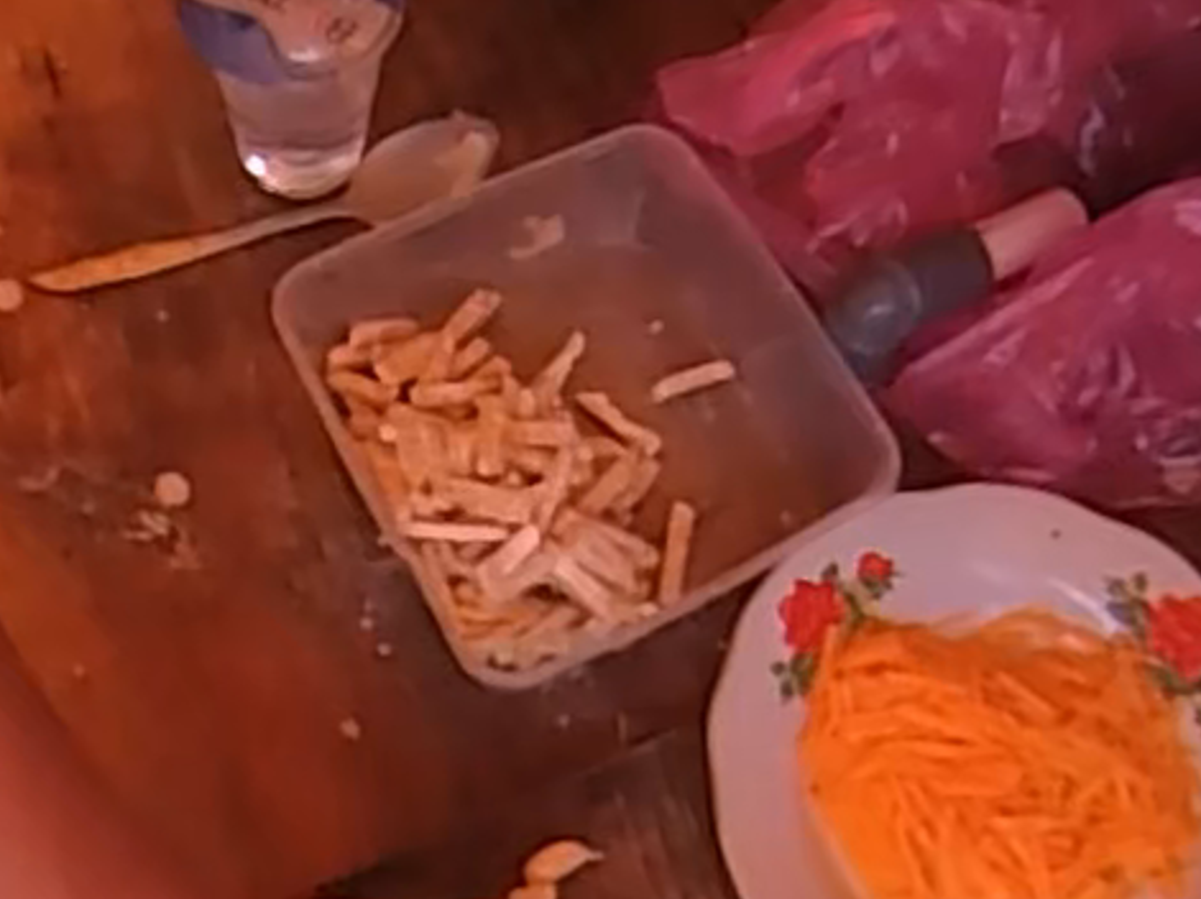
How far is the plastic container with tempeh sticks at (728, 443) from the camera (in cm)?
58.0
